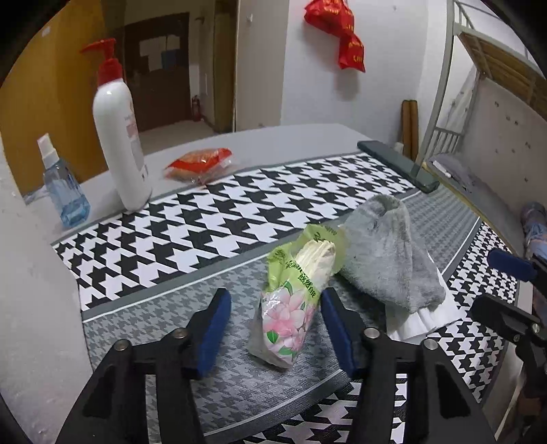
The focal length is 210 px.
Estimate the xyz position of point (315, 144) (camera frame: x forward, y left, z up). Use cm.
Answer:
(34.2, -7.1, 16.4)

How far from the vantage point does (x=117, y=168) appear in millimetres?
158

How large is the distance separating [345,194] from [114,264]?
0.259 m

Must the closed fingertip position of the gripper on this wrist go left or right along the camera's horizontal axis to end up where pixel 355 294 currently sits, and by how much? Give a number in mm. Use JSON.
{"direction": "right", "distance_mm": 61}

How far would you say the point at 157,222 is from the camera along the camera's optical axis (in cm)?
19.0

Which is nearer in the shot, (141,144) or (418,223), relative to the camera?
(418,223)

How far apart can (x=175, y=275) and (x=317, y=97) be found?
1.392 meters

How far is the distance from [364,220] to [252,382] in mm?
150

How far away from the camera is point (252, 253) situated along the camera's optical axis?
0.171 m

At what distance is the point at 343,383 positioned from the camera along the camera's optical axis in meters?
0.102

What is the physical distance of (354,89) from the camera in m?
1.168

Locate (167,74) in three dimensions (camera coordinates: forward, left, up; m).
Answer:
(2.222, 1.687, 2.547)

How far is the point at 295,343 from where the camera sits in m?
0.098

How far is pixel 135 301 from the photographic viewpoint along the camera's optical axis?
131mm

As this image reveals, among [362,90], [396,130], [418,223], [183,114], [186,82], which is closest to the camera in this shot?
[418,223]

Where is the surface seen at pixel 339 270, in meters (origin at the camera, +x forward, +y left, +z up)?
(0.151, -0.048, -0.025)

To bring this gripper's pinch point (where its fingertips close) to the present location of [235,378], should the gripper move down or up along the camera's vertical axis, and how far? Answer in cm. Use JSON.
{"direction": "down", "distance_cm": 4.9}

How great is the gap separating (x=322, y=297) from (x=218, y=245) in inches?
3.97

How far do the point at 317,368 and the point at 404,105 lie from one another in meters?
2.289

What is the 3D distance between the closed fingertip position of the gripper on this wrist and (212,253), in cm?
6.7

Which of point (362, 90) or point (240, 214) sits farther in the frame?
point (362, 90)

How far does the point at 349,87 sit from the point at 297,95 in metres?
0.443

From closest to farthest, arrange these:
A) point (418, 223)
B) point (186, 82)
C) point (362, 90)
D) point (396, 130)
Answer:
1. point (418, 223)
2. point (362, 90)
3. point (396, 130)
4. point (186, 82)

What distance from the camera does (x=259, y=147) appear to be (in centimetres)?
31.7

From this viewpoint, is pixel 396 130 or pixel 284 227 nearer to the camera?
pixel 284 227

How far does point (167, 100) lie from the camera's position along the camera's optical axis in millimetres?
2542

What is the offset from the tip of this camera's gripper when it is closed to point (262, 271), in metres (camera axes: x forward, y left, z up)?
(0.030, 0.010, 0.009)
